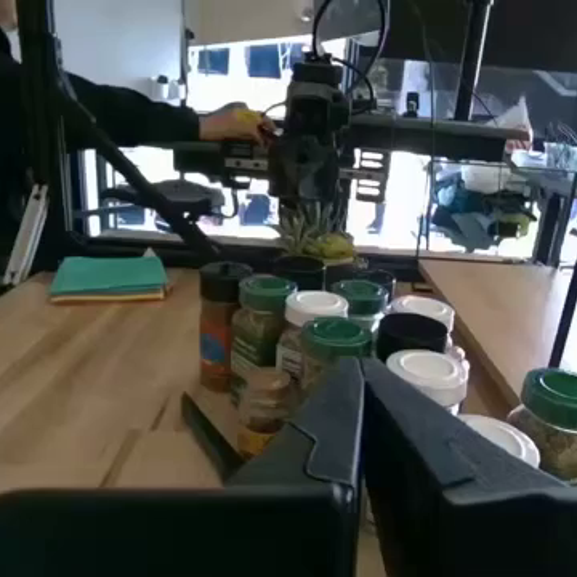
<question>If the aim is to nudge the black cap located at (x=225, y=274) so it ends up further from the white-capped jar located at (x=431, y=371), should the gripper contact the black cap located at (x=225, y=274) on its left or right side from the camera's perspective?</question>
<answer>right</answer>
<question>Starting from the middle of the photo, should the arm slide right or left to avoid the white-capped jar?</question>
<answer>left</answer>
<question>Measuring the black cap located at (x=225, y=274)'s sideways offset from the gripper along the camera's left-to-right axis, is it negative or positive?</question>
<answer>negative</answer>
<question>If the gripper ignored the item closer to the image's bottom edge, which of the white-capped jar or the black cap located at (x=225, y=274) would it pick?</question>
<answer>the black cap</answer>
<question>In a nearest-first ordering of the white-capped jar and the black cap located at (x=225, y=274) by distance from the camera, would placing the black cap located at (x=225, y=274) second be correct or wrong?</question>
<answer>correct</answer>
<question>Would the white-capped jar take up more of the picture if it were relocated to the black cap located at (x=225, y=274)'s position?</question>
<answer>no</answer>
